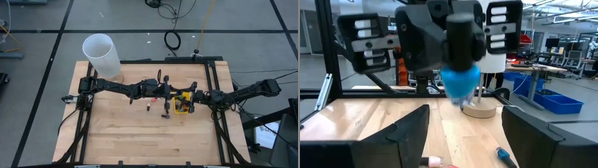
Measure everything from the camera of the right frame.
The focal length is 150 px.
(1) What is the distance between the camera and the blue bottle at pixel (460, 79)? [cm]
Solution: 9.2 centimetres
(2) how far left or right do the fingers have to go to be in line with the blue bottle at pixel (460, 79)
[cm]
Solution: 0.4 centimetres to the left
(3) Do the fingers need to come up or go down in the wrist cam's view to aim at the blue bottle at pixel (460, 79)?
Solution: Up
